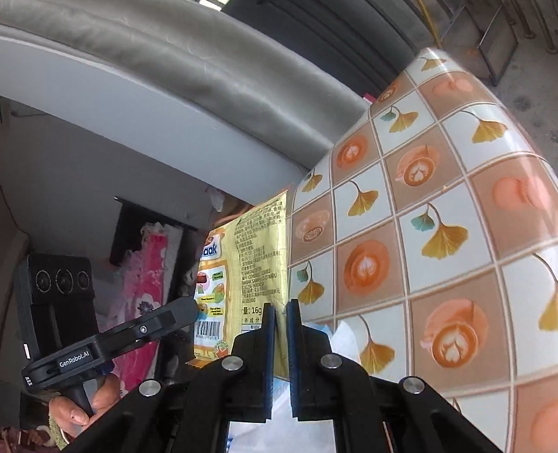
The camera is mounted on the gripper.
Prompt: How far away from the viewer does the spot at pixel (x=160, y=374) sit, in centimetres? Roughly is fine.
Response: 175

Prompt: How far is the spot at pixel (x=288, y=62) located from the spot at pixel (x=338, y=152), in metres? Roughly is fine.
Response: 0.37

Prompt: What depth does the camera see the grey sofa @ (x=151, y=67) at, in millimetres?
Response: 604

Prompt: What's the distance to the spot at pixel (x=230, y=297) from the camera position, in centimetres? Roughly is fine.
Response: 15

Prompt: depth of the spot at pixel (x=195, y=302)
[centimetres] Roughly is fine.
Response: 16

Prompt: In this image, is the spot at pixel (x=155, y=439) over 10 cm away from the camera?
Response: nope

